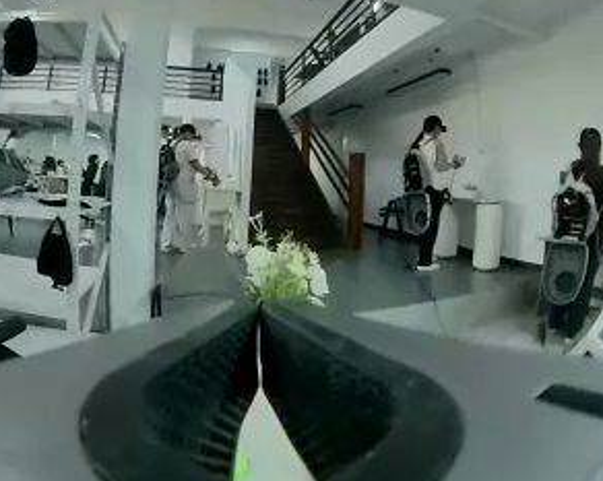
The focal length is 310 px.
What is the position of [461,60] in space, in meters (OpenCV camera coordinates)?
(2.076, -2.074, 3.281)

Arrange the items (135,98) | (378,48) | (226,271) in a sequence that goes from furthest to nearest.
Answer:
(378,48), (226,271), (135,98)

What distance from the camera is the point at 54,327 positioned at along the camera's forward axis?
5.511 feet

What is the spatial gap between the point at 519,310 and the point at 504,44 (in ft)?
8.894

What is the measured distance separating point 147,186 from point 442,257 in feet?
11.068

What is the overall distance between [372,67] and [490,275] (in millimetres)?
2539

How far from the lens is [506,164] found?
3069mm

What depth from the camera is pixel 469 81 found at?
324.9 cm

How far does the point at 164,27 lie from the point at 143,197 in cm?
96.6

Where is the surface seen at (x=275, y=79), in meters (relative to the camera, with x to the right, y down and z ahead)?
(-0.410, -2.843, 5.021)

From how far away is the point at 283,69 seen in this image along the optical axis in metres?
4.911

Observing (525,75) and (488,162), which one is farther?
(488,162)

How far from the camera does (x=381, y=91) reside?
418.2 cm

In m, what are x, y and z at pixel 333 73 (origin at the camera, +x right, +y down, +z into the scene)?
(0.505, -2.268, 3.894)

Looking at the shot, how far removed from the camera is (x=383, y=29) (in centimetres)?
286.8

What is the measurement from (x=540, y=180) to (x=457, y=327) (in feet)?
5.442

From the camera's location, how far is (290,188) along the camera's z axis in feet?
14.517

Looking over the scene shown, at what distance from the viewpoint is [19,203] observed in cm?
98.0

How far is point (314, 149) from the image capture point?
4.621 m

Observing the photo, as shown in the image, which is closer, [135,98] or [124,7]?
[135,98]

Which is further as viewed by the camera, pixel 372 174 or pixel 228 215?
pixel 372 174

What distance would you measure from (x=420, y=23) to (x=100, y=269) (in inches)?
127.44

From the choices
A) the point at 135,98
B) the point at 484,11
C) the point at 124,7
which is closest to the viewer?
the point at 135,98
